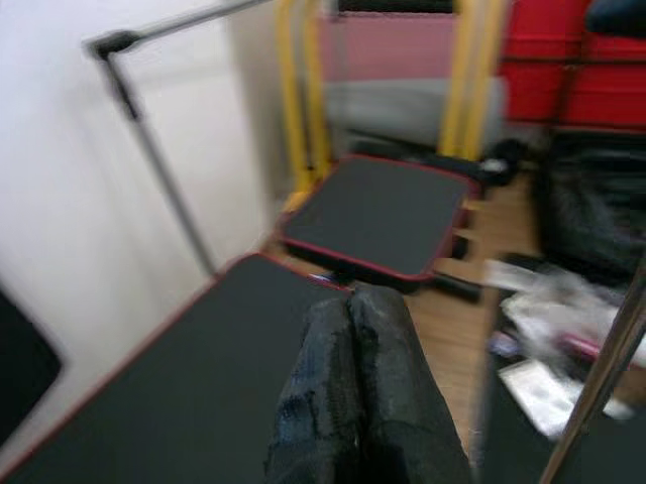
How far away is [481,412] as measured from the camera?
84.4cm

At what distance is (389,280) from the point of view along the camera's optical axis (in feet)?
2.027

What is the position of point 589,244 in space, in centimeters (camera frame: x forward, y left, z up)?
(95.4, -62.3, -0.9)

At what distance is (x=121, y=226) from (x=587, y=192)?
105.0 cm

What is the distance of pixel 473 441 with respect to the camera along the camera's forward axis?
803mm

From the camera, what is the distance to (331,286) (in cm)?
62.3

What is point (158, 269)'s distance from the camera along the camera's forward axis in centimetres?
85.5

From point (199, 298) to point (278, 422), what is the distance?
0.591 metres

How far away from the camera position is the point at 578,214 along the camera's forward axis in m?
0.970

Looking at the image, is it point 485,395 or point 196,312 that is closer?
point 196,312

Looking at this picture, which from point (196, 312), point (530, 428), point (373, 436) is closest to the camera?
point (373, 436)

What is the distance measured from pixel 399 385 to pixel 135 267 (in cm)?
83.2

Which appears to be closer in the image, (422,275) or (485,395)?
(422,275)

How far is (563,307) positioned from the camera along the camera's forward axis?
3.102 ft

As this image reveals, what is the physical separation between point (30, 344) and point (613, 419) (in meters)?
1.022

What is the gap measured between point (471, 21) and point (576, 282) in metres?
0.715

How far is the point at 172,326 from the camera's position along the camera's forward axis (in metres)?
0.587

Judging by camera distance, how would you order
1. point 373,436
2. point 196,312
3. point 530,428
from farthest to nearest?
point 530,428 > point 196,312 > point 373,436

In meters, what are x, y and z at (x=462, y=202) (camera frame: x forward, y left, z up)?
(0.783, -0.263, 0.074)

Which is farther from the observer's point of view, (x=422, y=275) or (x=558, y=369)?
(x=558, y=369)

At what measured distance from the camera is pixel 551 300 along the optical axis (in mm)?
981

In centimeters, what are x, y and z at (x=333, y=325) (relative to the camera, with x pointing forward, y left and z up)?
(8.1, -0.2, -1.7)

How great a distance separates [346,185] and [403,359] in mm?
778
